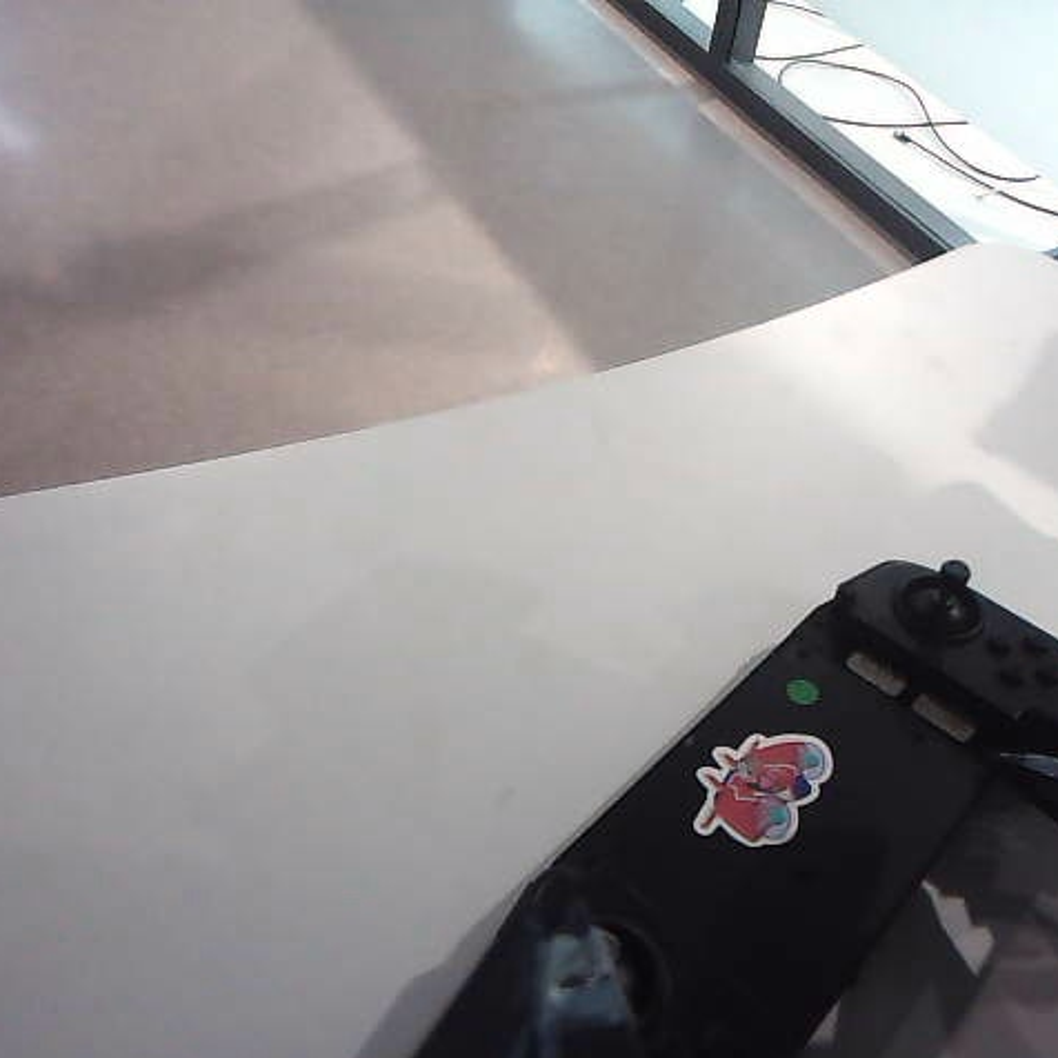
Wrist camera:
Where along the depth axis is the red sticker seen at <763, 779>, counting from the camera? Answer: The camera is 30.3 centimetres from the red sticker seen at <763, 779>.
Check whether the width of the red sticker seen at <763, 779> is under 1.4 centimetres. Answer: No.
